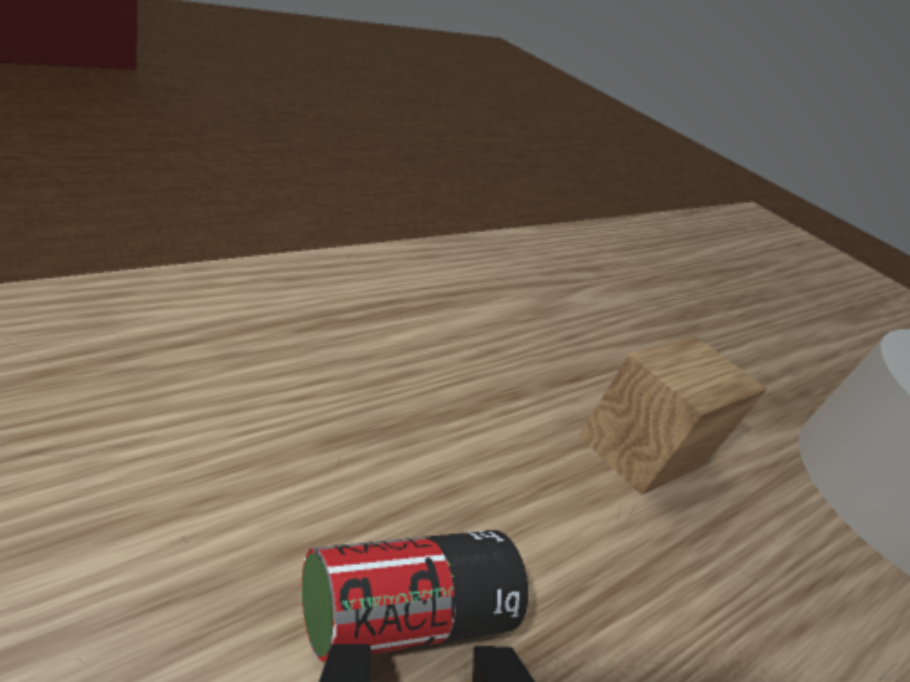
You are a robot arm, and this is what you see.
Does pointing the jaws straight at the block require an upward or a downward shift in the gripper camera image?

Looks like up.

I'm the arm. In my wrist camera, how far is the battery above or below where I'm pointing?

It's 0.6 inches up.

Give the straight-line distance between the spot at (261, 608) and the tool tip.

Roughly 1.8 inches.

